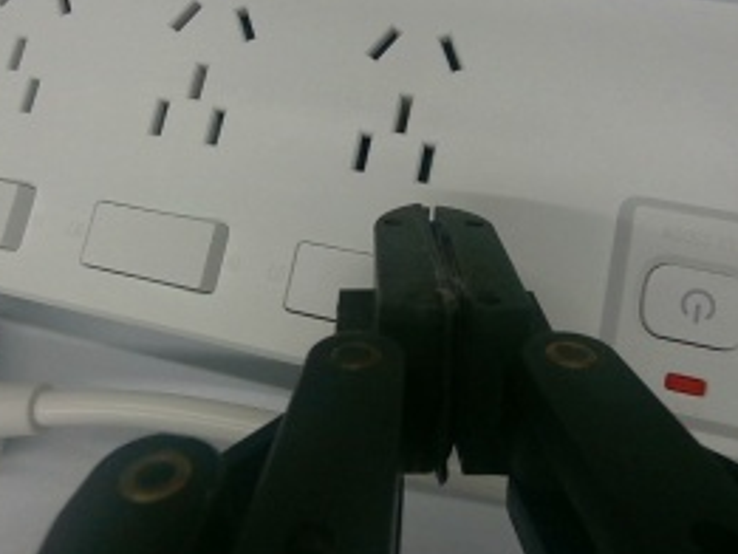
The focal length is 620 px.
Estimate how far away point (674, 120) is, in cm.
11.3
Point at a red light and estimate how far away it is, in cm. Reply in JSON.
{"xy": [682, 385], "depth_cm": 10.3}
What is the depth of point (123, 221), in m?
0.124
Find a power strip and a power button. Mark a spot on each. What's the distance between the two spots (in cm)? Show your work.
Power strip: at (128, 117), depth ≈ 12.9 cm
Power button: at (694, 301), depth ≈ 10.6 cm
Offset across the image ≈ 11.3 cm
Depth offset = 12.9 − 10.6 = 2.3 cm
Straight-line distance = √(offset across the image² + depth offset²) = √(11.3² + 2.3²) = 11.5 cm
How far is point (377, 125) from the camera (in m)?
0.121
